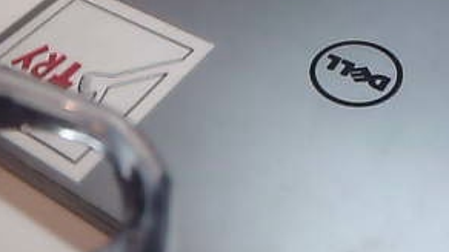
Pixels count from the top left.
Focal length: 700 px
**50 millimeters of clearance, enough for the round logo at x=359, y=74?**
Yes.

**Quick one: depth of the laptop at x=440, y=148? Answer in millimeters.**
274 millimeters.

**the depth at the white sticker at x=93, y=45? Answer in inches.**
13.0 inches.

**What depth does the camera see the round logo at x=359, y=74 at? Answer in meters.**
0.305 meters.

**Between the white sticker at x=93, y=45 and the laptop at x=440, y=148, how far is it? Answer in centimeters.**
16.4 centimeters.

